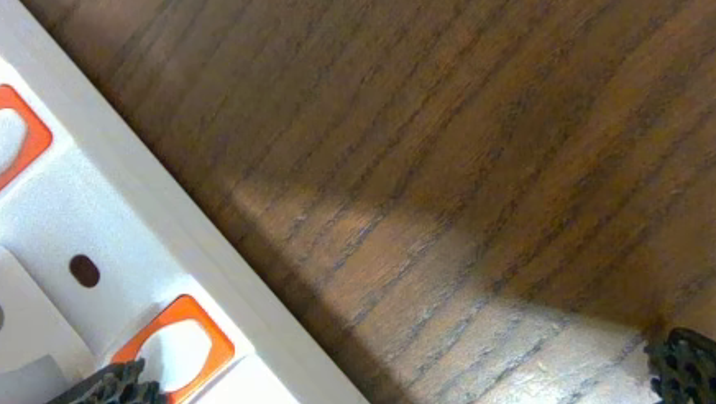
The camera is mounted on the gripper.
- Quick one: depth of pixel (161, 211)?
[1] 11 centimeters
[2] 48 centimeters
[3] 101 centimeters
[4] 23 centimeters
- [1]
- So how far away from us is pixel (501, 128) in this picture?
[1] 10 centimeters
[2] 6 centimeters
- [1]
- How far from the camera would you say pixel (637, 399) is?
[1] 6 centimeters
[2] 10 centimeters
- [2]
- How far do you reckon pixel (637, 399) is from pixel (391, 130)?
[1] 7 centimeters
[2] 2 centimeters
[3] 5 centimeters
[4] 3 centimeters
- [1]
